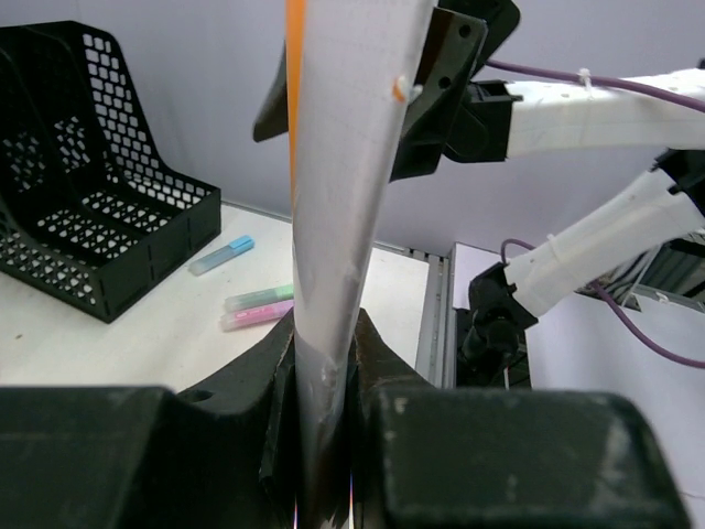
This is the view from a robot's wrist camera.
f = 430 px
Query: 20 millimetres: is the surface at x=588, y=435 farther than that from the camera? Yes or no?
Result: Yes
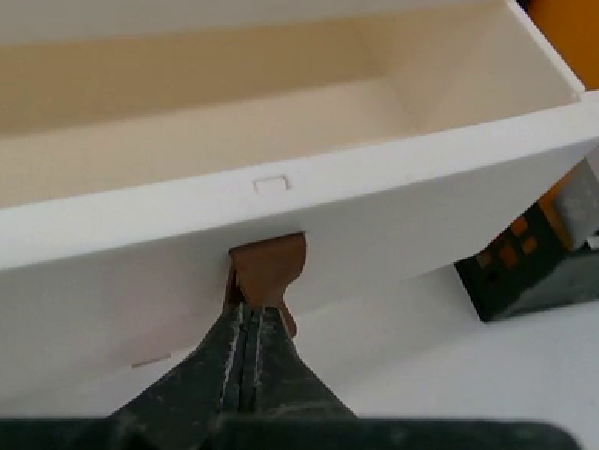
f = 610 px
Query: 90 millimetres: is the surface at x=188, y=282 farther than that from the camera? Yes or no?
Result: Yes
